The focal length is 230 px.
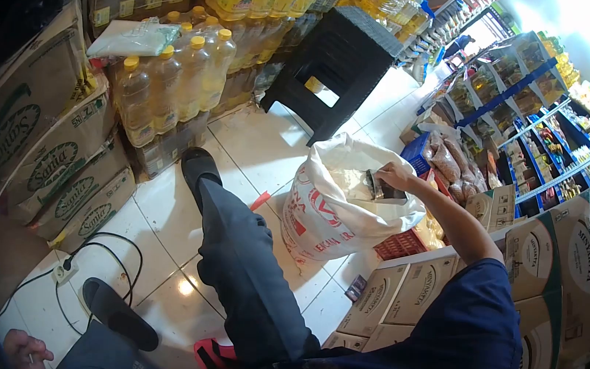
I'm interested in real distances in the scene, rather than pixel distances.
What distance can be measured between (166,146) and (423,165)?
1171 mm

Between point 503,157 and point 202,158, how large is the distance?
3421 millimetres

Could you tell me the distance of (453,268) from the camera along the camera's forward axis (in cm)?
56.0

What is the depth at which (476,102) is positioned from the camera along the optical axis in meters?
1.306

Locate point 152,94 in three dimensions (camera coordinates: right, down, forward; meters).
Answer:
(-0.296, -0.187, 0.370)

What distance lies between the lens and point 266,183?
0.875 m

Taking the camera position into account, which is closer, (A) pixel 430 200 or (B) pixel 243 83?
(A) pixel 430 200

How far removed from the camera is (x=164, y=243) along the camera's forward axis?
0.620 meters

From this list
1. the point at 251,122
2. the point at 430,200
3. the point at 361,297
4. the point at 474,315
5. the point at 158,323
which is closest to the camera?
the point at 474,315

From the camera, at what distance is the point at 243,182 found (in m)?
0.825

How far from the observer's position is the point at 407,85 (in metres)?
2.027

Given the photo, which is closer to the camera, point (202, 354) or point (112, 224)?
point (202, 354)

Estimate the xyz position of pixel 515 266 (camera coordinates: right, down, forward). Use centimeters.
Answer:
(52.6, 19.4, 31.3)

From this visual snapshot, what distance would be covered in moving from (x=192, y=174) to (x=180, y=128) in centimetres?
17.6

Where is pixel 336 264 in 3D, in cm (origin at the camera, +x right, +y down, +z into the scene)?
(16.3, 32.2, 86.0)

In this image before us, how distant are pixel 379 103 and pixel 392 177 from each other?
4.118ft

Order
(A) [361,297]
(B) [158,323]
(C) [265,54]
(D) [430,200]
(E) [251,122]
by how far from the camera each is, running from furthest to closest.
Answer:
1. (E) [251,122]
2. (A) [361,297]
3. (C) [265,54]
4. (B) [158,323]
5. (D) [430,200]

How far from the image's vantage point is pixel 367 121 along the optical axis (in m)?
1.351

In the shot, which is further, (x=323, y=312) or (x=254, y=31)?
(x=323, y=312)

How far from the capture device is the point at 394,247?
0.895 m

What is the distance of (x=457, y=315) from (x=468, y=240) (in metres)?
0.197

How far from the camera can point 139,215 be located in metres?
0.618

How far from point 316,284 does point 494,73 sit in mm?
1996
